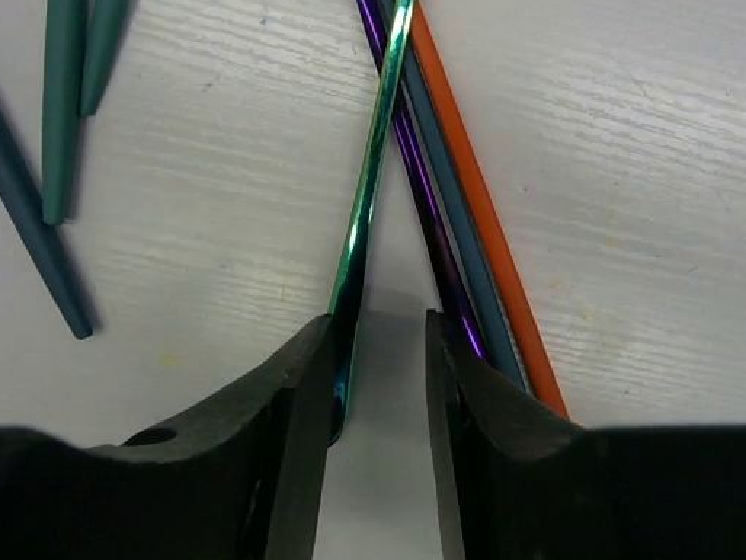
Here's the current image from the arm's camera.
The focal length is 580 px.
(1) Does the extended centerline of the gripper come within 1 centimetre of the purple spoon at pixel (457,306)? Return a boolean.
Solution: False
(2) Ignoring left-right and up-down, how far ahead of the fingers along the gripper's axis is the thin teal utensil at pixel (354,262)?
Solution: 0.5 inches
